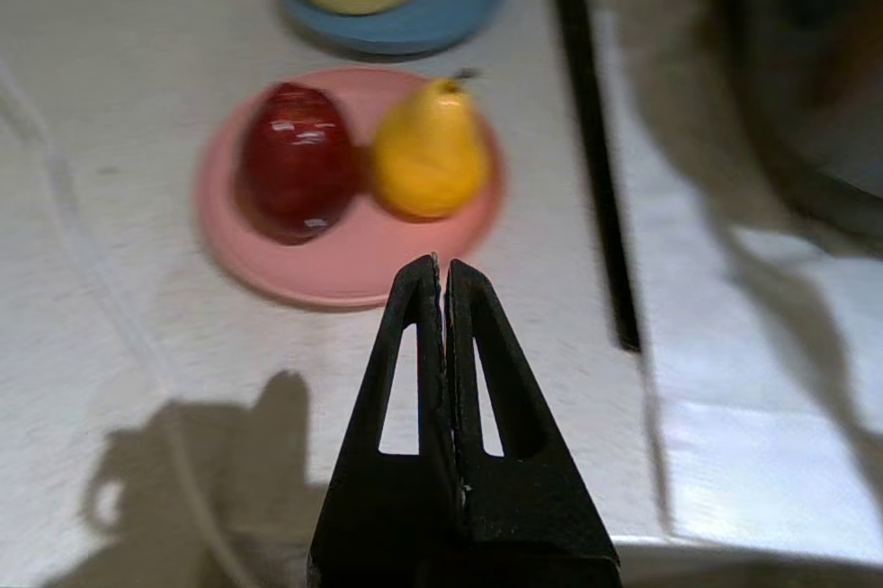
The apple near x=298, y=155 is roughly 6.4 cm across.
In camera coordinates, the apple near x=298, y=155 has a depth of 30.6 cm.
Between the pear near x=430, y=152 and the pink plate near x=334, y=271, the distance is 8.7 cm.
